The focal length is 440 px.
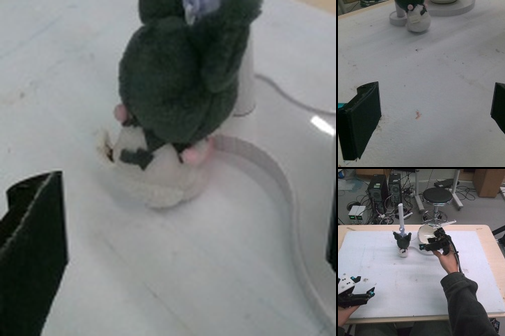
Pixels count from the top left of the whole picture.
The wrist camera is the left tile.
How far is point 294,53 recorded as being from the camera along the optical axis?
1.030 ft

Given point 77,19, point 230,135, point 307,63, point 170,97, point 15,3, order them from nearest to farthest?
point 170,97
point 230,135
point 307,63
point 77,19
point 15,3

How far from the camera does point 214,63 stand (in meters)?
0.186

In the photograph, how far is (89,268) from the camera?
0.245 metres

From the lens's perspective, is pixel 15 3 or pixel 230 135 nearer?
pixel 230 135

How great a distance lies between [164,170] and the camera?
0.760 ft

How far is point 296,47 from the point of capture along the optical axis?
1.042ft

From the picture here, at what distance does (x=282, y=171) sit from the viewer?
0.247 meters

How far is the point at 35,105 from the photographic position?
0.338 m

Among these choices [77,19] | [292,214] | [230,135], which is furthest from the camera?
[77,19]

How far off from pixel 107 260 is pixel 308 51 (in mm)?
201

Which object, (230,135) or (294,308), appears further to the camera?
(230,135)

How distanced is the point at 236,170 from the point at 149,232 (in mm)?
65

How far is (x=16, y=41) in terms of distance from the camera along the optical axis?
0.396m

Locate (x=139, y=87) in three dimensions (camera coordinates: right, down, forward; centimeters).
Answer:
(-1.3, -3.8, 20.6)

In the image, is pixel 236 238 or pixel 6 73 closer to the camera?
pixel 236 238

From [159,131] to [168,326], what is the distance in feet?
0.321

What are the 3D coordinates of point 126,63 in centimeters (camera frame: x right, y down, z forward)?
(-2.1, -5.1, 21.4)

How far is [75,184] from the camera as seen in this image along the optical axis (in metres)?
0.284

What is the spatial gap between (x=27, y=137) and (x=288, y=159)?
0.185 metres

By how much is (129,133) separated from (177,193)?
43mm

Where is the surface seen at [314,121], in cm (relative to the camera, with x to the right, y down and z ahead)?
(8.7, -2.7, 26.4)

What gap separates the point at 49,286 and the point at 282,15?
1.021 feet
